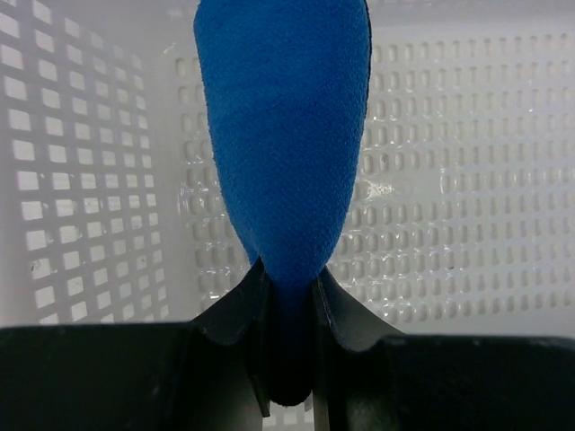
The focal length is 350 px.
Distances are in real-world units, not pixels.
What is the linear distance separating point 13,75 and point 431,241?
21.6 cm

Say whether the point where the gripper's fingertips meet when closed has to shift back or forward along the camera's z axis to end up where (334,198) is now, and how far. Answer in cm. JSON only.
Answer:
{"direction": "back", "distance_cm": 2.1}

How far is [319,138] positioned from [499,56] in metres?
0.164

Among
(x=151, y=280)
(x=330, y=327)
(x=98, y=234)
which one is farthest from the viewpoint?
(x=151, y=280)

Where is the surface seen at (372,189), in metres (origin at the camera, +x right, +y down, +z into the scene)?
(0.047, -0.020, 0.216)

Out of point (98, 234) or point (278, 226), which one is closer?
point (278, 226)

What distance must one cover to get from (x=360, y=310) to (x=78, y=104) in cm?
13.9

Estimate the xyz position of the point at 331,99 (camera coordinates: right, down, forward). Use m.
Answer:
(0.013, -0.042, 0.123)

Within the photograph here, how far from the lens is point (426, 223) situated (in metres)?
0.219

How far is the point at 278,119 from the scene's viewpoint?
0.396ft

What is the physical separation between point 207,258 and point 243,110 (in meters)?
0.115

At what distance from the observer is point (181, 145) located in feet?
0.678

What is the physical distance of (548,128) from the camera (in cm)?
21.9

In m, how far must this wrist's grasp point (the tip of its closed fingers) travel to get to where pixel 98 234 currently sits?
0.085

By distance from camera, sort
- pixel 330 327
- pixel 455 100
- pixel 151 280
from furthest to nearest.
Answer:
pixel 455 100, pixel 151 280, pixel 330 327

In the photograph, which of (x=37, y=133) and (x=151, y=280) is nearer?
(x=37, y=133)

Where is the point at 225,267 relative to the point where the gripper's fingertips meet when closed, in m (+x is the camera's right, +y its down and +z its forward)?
(-0.040, 0.010, 0.066)

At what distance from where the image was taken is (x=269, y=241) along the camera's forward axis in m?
0.127

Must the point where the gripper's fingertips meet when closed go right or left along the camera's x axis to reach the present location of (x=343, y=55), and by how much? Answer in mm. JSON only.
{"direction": "right", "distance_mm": 19}

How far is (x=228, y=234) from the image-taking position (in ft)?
0.699

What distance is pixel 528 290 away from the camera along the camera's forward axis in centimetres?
22.6

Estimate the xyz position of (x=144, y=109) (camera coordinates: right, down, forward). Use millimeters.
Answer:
(-81, -60, 189)

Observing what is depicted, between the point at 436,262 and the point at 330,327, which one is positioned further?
the point at 436,262

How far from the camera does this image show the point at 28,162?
0.399 ft

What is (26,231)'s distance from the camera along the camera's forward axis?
12.0cm

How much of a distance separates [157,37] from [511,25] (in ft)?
0.682

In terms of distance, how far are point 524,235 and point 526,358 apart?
22.9 cm
